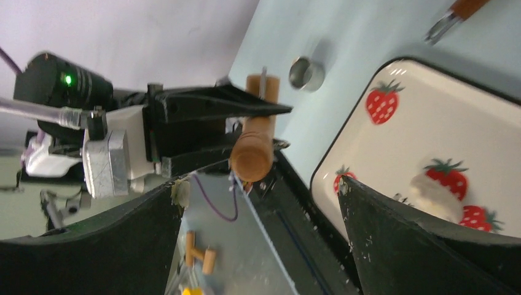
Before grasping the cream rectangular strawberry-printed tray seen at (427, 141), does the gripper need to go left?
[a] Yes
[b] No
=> [b] No
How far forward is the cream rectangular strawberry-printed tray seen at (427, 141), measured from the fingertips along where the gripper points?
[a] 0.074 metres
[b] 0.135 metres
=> [b] 0.135 metres
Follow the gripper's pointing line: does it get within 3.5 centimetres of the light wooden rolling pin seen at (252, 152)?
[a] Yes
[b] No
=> [a] Yes
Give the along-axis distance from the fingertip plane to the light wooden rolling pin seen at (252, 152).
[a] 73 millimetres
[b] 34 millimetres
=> [b] 34 millimetres
